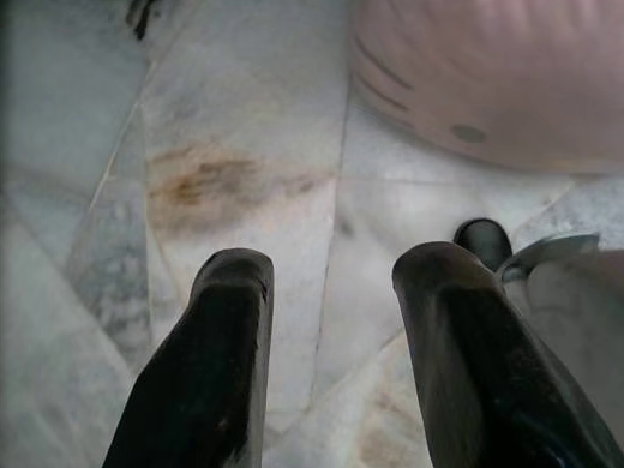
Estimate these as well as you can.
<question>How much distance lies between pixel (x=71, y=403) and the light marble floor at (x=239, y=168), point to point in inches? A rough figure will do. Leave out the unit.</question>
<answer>17</answer>
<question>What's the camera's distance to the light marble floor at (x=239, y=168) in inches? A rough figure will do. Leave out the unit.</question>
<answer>25</answer>
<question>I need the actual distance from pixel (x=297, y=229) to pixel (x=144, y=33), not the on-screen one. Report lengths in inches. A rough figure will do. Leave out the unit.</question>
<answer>13</answer>
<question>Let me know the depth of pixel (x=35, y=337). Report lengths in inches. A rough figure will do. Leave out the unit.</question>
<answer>27</answer>
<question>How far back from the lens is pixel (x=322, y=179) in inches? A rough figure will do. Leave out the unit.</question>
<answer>24</answer>
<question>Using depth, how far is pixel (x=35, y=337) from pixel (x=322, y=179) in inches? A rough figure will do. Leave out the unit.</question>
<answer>19</answer>
